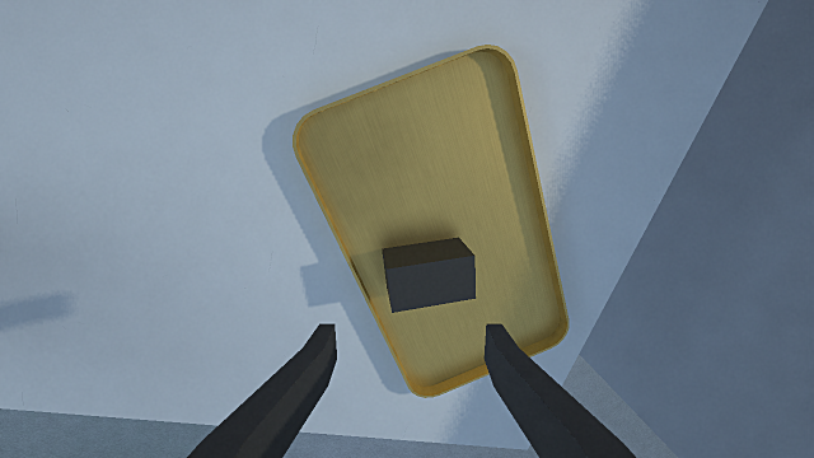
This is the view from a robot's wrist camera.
the tray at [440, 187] L-R distance from jaws (inches; count left as positive): -1.1
gripper tip distance to the block (inches): 5.0
the point at [126, 351] lateral side relative to the gripper: left
the point at [260, 103] offset from gripper (L/R) (inches; positive means left): 4.6
estimated depth of the tray (inches): 11.5
the point at [646, 118] L/R of the gripper: right
remaining TCP advance to the point at [126, 351] (inches): 5.1
up-down alignment to the tray, tool frame (inches; positive means down): -1.9
